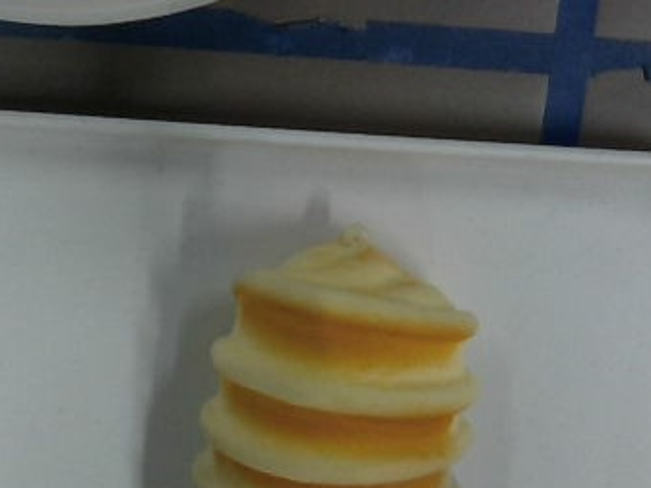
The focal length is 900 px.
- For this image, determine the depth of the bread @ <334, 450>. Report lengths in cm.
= 19.7
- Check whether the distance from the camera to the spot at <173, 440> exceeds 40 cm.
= No.
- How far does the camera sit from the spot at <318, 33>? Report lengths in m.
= 0.213
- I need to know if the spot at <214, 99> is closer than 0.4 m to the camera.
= Yes.
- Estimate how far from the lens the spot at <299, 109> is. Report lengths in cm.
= 21.8
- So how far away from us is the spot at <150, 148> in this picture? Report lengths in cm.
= 21.6
